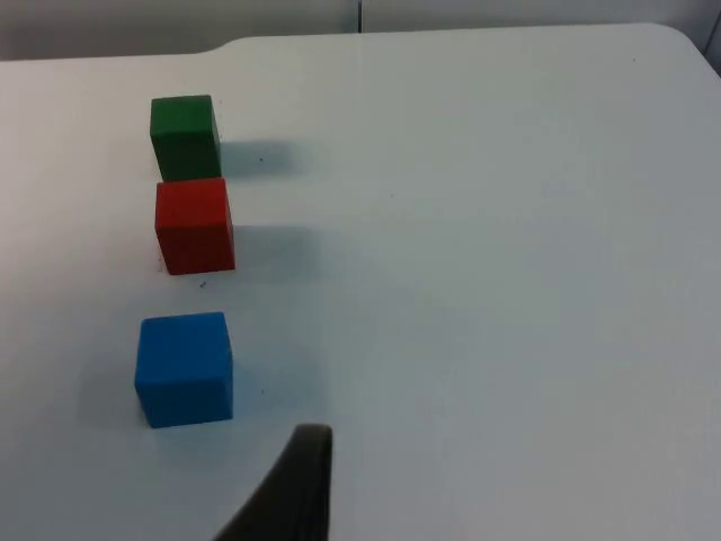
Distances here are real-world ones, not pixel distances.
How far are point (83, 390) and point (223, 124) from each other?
298 millimetres

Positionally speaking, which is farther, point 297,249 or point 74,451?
point 297,249

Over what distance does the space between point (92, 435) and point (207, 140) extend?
0.252 m

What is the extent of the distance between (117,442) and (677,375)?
0.364m

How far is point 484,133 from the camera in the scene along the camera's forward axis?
0.641 meters

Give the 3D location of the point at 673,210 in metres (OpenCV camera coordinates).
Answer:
(0.259, -0.066, 0.572)

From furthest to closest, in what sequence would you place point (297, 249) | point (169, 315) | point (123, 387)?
1. point (297, 249)
2. point (169, 315)
3. point (123, 387)

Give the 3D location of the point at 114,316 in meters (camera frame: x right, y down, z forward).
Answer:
(-0.174, 0.019, 0.491)

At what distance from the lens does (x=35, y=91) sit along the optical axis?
2.202 ft

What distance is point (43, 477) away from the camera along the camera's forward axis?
0.409 metres

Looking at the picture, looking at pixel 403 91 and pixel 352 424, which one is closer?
pixel 352 424

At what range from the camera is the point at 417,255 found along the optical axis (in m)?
0.535

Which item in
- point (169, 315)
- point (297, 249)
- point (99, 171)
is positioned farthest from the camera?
point (99, 171)

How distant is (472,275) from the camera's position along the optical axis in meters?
0.521

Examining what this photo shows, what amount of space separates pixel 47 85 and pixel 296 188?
0.292 meters

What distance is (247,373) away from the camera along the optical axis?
45.9 cm

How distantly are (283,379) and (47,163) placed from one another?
31.2cm

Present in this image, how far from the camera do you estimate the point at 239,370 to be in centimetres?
46.1

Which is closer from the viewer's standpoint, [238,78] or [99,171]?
[99,171]

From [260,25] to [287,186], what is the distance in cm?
28.2

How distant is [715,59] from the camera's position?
0.849 metres

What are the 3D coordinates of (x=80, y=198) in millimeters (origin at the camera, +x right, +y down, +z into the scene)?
(-230, -75, 571)

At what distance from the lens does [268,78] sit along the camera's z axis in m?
0.697
